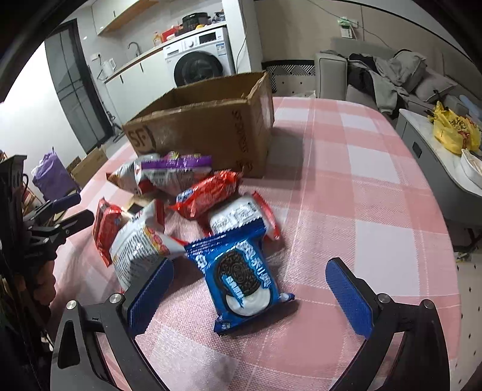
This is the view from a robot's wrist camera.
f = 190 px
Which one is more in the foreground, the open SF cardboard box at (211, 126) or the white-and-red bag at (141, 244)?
The white-and-red bag.
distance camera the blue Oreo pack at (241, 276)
14.6cm.
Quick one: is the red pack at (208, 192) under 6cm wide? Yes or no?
Yes.
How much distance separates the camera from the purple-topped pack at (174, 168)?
20.5cm.
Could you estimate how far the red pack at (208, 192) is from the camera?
20.0cm.
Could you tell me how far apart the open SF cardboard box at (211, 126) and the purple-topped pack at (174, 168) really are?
7.3cm.
